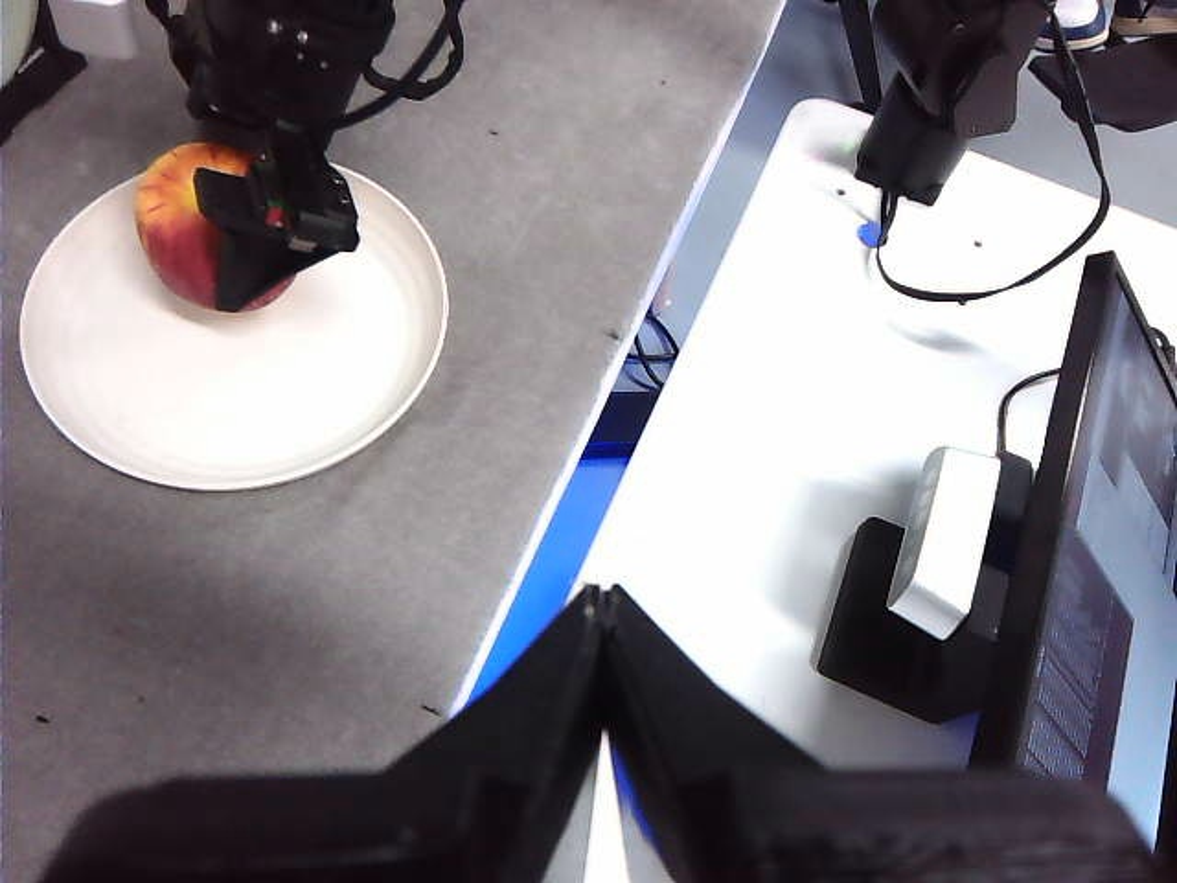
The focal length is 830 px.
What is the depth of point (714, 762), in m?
0.08
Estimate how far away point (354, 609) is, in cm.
39.7
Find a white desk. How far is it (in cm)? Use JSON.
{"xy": [793, 462], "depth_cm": 47.2}
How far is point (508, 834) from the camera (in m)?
0.07
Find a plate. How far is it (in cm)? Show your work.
Location: (221, 394)
Endpoints: (28, 285), (436, 362)
Apparent size = sqrt((436 - 28)^2 + (362 - 285)^2) = 415 px
Actual size: about 21.3 cm
Distance = focal length * actual size / apparent size = 830 * 21.3 / 415 = 42.6 cm
